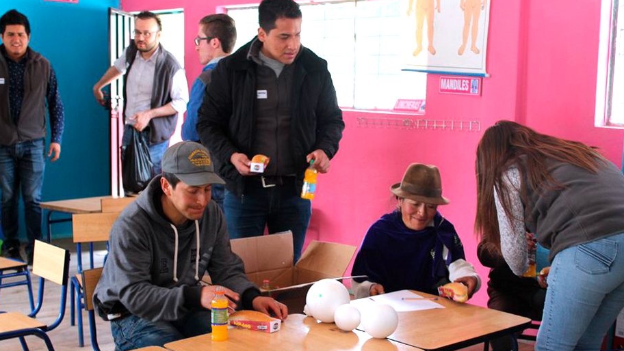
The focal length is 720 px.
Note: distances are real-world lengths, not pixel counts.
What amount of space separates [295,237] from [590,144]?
5.82 ft

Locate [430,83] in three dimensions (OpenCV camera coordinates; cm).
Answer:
(79, -61, 483)

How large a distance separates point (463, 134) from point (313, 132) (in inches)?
51.6

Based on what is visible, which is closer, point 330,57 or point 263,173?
point 263,173

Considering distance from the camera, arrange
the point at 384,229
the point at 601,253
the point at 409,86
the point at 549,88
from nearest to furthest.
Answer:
the point at 601,253 < the point at 384,229 < the point at 549,88 < the point at 409,86

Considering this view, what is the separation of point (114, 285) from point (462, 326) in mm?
1258

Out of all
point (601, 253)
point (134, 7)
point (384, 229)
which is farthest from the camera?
point (134, 7)

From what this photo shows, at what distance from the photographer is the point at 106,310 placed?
271 cm

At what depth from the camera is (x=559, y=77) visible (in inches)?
165

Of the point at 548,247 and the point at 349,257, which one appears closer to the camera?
the point at 548,247

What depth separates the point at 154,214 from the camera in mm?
2738

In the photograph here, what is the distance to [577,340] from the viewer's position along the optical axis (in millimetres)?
2548

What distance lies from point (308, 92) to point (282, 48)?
11.4 inches

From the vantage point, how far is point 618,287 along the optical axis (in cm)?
254

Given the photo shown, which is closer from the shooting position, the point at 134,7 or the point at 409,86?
the point at 409,86

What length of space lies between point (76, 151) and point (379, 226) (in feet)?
16.4

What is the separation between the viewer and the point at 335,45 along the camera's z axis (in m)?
5.69

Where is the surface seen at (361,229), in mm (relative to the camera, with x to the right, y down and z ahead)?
(369, 399, 5387)

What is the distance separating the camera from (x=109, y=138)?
7568 mm

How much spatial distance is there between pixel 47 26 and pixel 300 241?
4689 mm

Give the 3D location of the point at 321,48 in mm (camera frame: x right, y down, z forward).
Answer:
(80, -1024, 5816)

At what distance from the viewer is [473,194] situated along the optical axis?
4661 millimetres

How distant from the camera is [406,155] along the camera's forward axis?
16.5 feet
